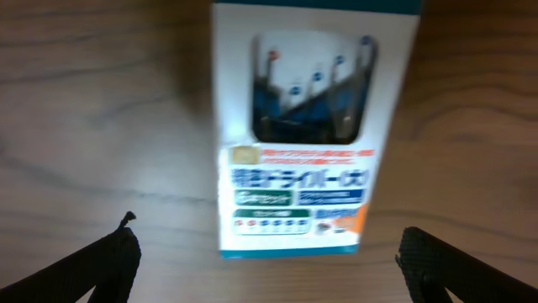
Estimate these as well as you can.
- the box at (311, 55) forward separation from the gripper tips along the approach axis: 53 millimeters
- the box at (311, 55) lateral side relative to the gripper: right
